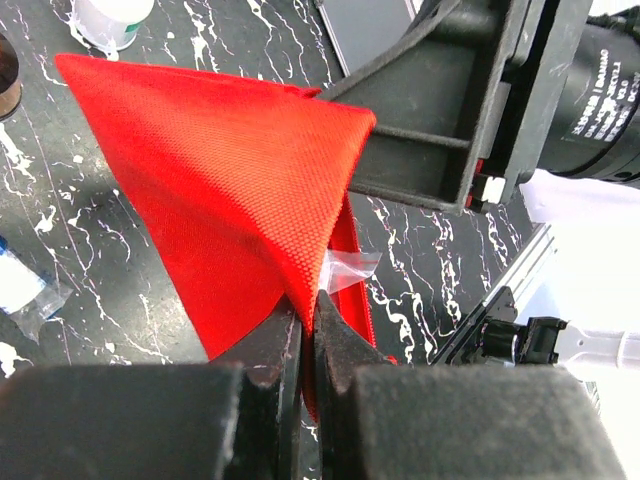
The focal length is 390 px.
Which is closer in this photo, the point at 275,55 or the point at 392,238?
the point at 275,55

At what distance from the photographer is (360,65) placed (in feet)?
1.418

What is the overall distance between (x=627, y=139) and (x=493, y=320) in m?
0.547

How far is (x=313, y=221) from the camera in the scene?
106 mm

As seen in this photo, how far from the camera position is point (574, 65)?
13.7cm

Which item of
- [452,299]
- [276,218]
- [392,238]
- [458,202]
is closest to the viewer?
[276,218]

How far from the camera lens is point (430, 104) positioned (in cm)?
13.8

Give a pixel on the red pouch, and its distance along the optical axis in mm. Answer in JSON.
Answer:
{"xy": [229, 170], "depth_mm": 116}

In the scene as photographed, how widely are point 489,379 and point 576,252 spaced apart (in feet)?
2.921

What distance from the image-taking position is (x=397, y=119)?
0.463 ft

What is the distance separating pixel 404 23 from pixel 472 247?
37.5cm

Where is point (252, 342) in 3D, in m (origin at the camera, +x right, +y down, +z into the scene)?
(-0.014, 0.023, 0.089)

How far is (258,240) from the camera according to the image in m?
0.112

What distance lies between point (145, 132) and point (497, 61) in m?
0.115

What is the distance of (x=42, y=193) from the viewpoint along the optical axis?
0.292m

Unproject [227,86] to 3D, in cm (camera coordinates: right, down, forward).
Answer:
(-2.9, -5.4, 13.4)

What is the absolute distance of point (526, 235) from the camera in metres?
0.732

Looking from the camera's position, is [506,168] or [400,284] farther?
[400,284]
